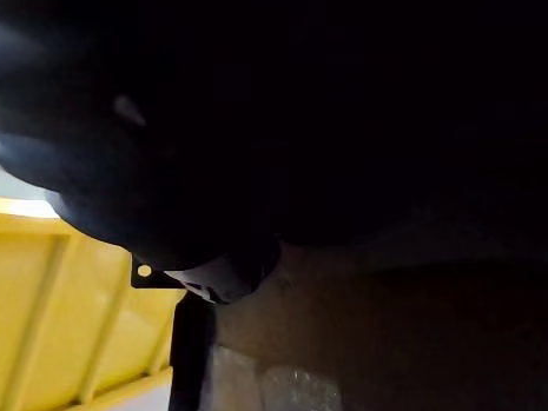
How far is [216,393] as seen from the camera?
111mm

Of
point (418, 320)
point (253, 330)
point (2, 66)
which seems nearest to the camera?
point (2, 66)

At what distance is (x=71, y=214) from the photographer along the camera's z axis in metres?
0.067

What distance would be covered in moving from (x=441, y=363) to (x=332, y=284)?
2.9cm

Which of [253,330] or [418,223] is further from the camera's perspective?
[253,330]

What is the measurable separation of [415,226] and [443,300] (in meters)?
0.017

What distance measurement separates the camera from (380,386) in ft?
0.259

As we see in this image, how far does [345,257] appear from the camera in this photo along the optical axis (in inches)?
3.34

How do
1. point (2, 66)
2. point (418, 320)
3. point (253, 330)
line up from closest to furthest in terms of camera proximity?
point (2, 66), point (418, 320), point (253, 330)

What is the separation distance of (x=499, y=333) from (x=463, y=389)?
17mm

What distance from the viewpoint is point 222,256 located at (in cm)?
7.6

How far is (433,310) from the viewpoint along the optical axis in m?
0.072

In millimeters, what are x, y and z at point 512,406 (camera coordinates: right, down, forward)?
(48, 41, 67)

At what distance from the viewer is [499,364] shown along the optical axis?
66 millimetres

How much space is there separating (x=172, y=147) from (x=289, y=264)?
4.8 cm

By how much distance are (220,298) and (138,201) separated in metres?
0.036

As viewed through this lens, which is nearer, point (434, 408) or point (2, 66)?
point (2, 66)

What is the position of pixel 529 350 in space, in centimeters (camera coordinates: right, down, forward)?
(4.7, 2.6, 6.1)

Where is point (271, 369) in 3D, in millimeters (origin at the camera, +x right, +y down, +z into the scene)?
(-1, 46, 95)

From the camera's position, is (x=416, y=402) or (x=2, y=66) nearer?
(x=2, y=66)

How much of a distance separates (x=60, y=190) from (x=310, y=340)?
6.4cm

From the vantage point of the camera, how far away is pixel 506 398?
2.66 inches

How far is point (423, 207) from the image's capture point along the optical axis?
76 millimetres
